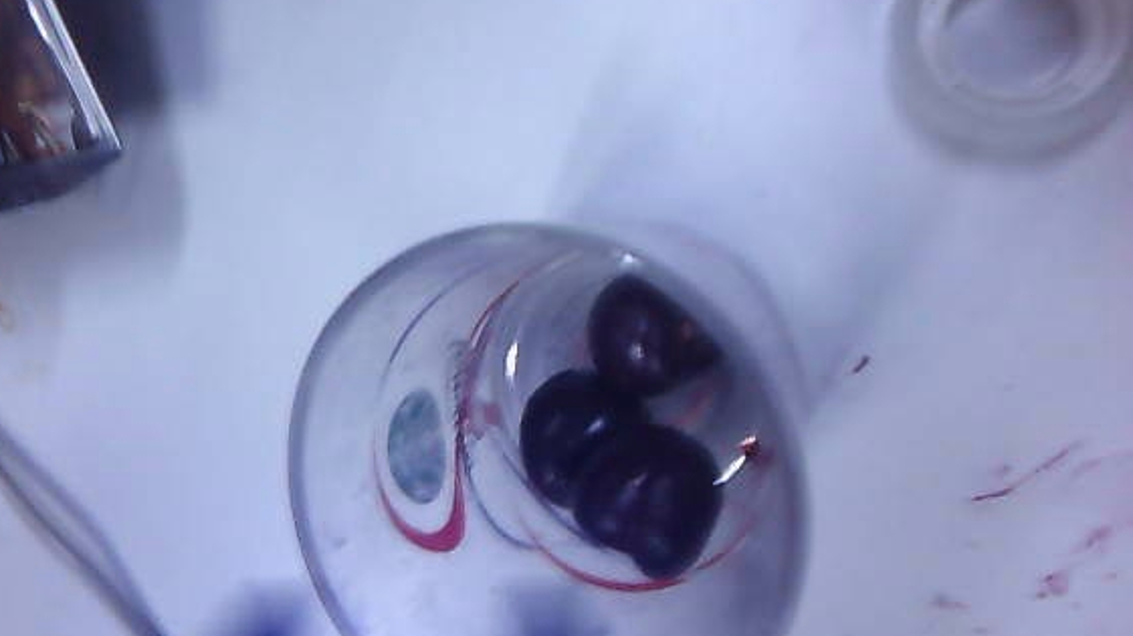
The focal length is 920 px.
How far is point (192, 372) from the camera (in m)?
0.26
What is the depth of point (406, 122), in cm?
23.7
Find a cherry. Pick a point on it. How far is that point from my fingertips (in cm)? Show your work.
Where the fingertips would meet: pixel (412, 584), depth ≈ 9.6 cm
Cherry: pixel (574, 410), depth ≈ 19.2 cm
Forward = object depth − fingertip depth = 19.2 − 9.6 = 9.6 cm
Right of the fingertips ≈ 2.5 cm
Down from the fingertips ≈ 0.1 cm
Straight-line distance = √(forward² + right² + down²) = √(9.6² + 2.5² + 0.1²) = 9.9 cm
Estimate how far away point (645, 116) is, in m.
0.22
